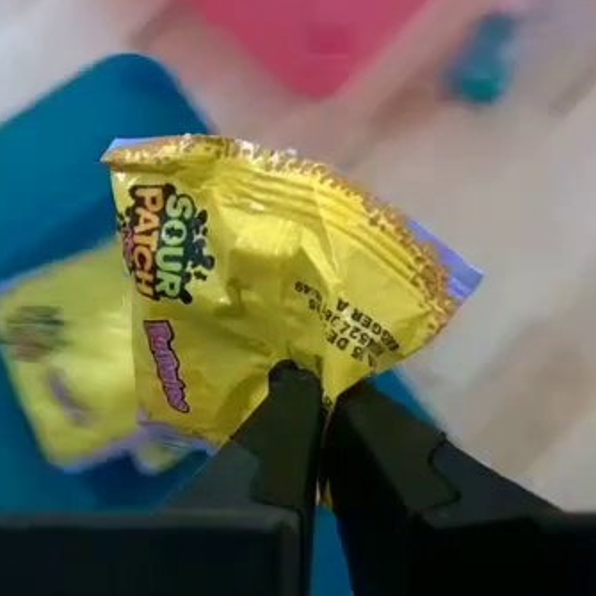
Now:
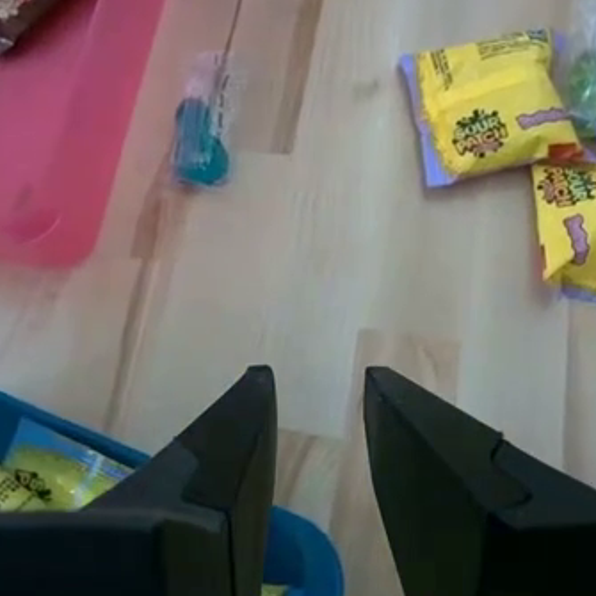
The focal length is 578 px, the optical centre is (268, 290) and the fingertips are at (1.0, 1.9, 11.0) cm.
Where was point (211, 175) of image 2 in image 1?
[481, 93]
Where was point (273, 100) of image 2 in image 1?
[575, 61]
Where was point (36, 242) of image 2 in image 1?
[318, 60]
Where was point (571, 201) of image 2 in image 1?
out of view
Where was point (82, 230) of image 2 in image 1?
[345, 73]
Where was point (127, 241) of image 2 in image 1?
[370, 107]
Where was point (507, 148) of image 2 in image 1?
out of view
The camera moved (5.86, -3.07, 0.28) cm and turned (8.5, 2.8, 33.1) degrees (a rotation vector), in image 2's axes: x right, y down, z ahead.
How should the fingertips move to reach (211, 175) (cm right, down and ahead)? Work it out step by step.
Same point in image 1: (481, 93)
Lens distortion: small
Corrected for the turn = (481, 93) rotated by (-8.5, -2.8, -33.1) degrees = (332, 112)
Disparity in x = 332 - 211 = 121 px
Pixels from centre = 332 - 268 = 64 px
Depth = (focal length × move right - pixels from centre × move ahead) / disparity = (578 × 5.86 - 64 × 0.28) / 121 = (3387.08 - 17.92) / 121 = 3369.16 / 121 = 27.8 cm
Right of the camera = (x - centre x) × depth / focal length = (211 - 268) × 27.8 / 578 = -2.7 cm
Down from the camera = (y - centre y) × depth / focal length = (175 - 290) × 27.8 / 578 = -5.5 cm
Offset = (right, down, depth) - fingertips = (-2.7, -5.5, 27.8) - (1.0, 1.9, 11.0) = (-3.7, -7.4, 16.8) cm
Between the fingers? no
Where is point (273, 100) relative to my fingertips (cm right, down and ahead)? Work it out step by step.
Same point in image 1: (575, 61)
Lens distortion: small
Corrected for the turn = (575, 61) rotated by (-8.5, -2.8, -33.1) degrees = (387, 44)
Disparity in x = 387 - 273 = 114 px
Pixels from centre = 387 - 268 = 119 px
Depth = (focal length × move right - pixels from centre × move ahead) / disparity = (578 × 5.86 - 119 × 0.28) / 114 = (3387.08 - 33.32) / 114 = 3353.76 / 114 = 29.4 cm
Right of the camera = (x - centre x) × depth / focal length = (273 - 268) × 29.4 / 578 = 0.3 cm
Down from the camera = (y - centre y) × depth / focal length = (100 - 290) × 29.4 / 578 = -9.7 cm
Offset = (right, down, depth) - fingertips = (0.3, -9.7, 29.4) - (1.0, 1.9, 11.0) = (-0.7, -11.6, 18.4) cm
Between the fingers? no
